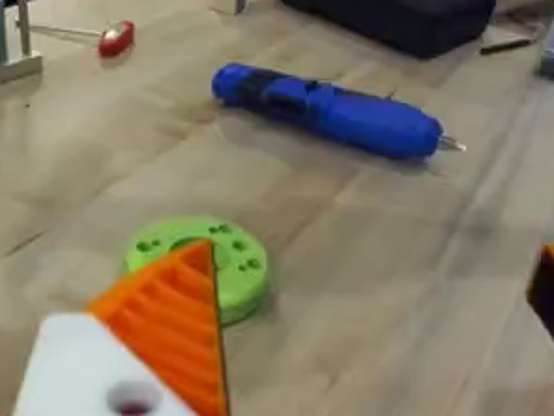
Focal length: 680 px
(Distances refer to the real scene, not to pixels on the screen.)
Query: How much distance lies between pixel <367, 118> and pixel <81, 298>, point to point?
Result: They're about 12 inches apart.
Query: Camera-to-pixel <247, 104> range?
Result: The camera is 24 inches from pixel <247, 104>.
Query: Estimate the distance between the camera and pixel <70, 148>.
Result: Somewhere near 21 inches.
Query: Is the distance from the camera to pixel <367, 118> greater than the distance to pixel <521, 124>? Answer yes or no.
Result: No
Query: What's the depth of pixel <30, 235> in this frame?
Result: I'd estimate 17 inches.
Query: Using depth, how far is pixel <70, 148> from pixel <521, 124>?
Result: Approximately 17 inches.
